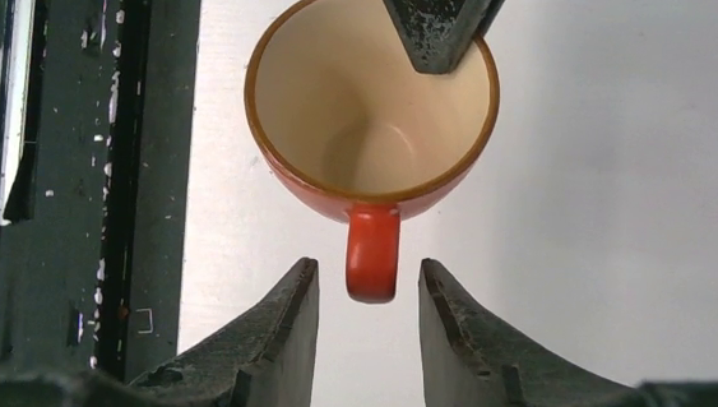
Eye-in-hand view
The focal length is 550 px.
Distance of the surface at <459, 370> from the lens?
Maybe 7.9 cm.
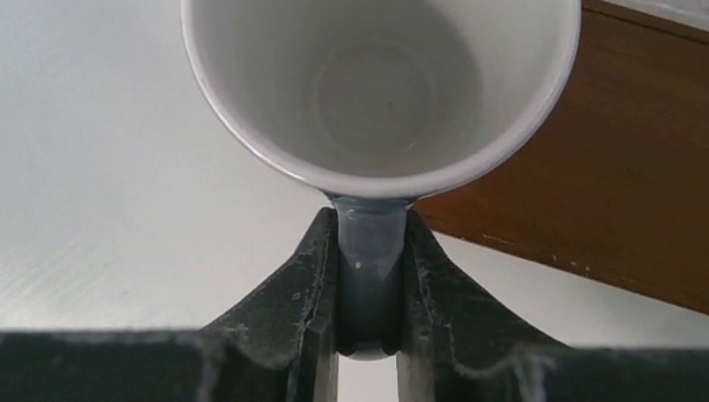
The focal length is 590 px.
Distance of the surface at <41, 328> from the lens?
Maybe 25.3 cm.
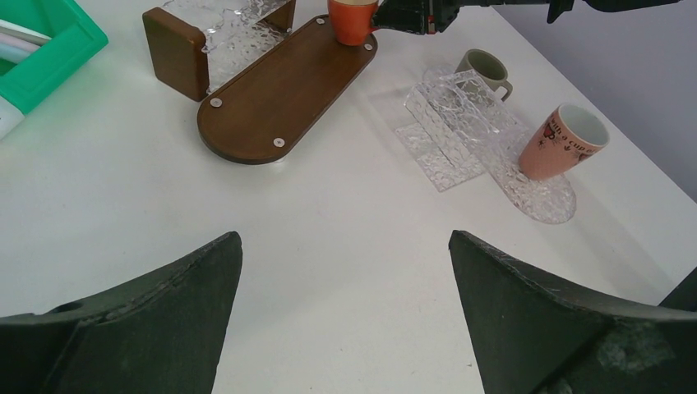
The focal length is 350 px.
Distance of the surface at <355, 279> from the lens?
Maybe 32.6 cm.
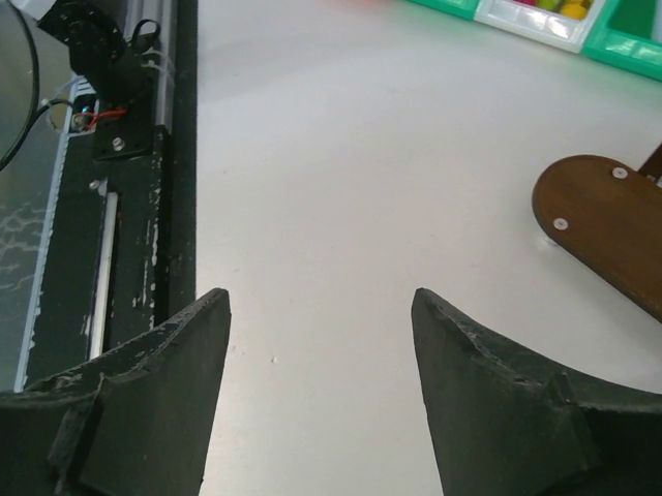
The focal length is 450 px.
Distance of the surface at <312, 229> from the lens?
Maybe 43.7 cm.
